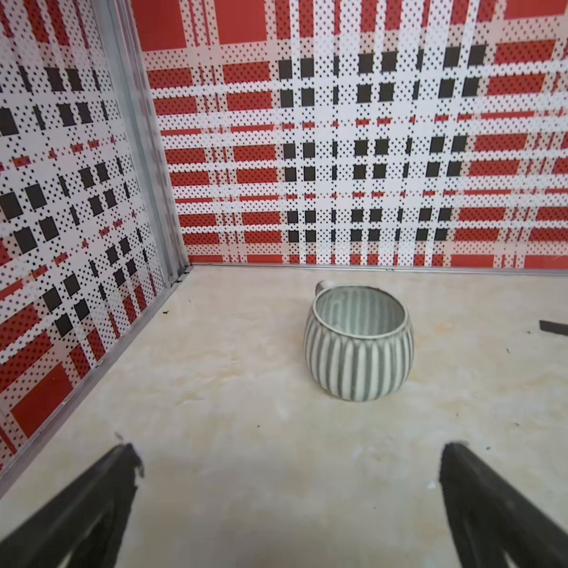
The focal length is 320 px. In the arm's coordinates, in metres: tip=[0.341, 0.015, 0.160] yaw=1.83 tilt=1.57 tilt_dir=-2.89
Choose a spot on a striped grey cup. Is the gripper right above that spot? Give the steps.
Striped grey cup: at (358, 341)
Spot straight below the gripper: below the picture
Offset right in the picture: about 0.056 m
Offset up in the picture: about 0.146 m
Picture right, in the arm's axes = (cos(yaw), sin(yaw)) = (cos(1.83), sin(1.83)) = (-0.256, 0.967)
Picture up, in the arm's axes = (-sin(yaw), cos(yaw)) = (-0.967, -0.256)
Move = offset right * picture right + offset up * picture up = 0.056 * (-0.256, 0.967) + 0.146 * (-0.967, -0.256) = (-0.156, 0.017) m
New position = tip + move = (0.341, 0.015) + (-0.156, 0.017) = (0.185, 0.032) m
Distance to move = sqrt((-0.156)^2 + 0.017^2) = 0.157 m
Lined up (within 0.02 m)? 0.157 >= 0.02, so no
